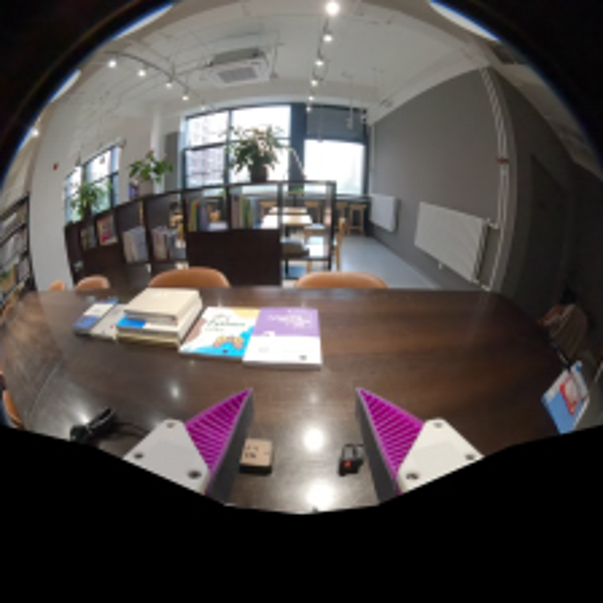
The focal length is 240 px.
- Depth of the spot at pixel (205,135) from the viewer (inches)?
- 192.0 in
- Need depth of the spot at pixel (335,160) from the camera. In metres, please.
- 5.353 m
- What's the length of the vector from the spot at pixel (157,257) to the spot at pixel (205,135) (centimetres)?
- 536.0 cm
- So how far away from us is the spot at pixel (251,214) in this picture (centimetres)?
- 164.5 cm
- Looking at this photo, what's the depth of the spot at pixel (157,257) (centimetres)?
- 178.0 cm
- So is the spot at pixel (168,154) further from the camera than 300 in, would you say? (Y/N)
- N
